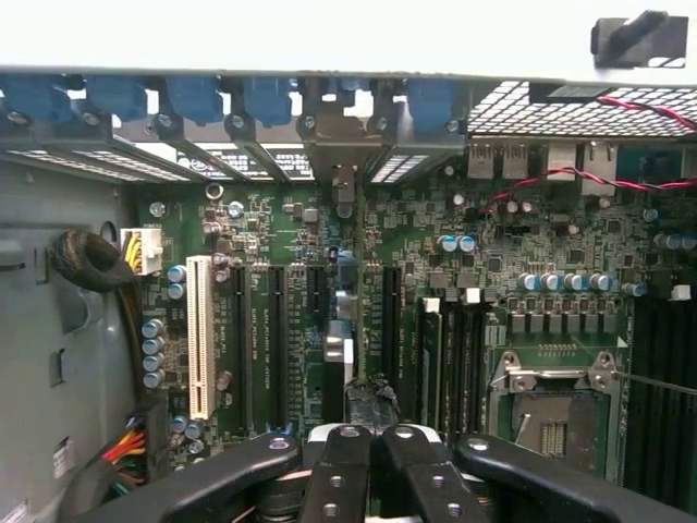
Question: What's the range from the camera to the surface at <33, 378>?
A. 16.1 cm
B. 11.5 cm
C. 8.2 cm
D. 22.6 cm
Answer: A

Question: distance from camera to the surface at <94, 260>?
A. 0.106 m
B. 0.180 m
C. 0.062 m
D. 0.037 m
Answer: B

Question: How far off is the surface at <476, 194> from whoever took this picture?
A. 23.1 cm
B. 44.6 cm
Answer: A

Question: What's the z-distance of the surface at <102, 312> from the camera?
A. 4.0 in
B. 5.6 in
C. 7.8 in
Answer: C

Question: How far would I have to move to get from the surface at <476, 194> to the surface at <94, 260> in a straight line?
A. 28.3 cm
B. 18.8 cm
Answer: B

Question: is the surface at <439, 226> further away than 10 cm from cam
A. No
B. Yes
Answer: B

